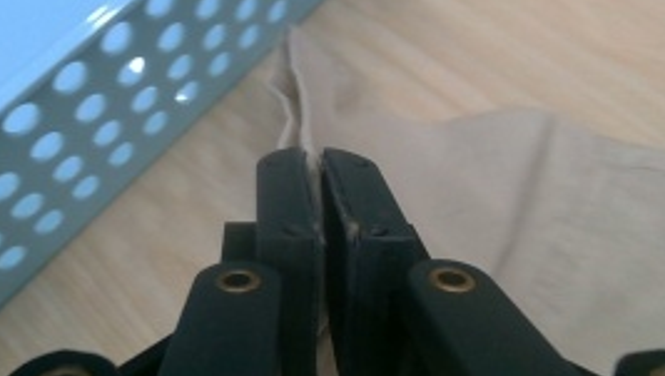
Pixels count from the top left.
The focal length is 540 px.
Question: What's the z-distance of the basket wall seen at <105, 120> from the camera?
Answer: Roughly 14.5 centimeters.

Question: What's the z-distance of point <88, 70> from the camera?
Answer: Roughly 12.4 centimeters.

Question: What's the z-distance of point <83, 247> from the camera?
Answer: Roughly 17.7 centimeters.

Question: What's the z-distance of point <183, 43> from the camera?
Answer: Roughly 15.2 centimeters.

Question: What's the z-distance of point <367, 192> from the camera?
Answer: Roughly 9.2 centimeters.

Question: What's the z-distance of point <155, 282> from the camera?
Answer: Roughly 17.4 centimeters.

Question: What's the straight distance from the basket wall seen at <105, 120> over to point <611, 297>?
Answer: Roughly 16.4 centimeters.

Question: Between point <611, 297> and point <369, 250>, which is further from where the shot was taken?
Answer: Point <611, 297>.

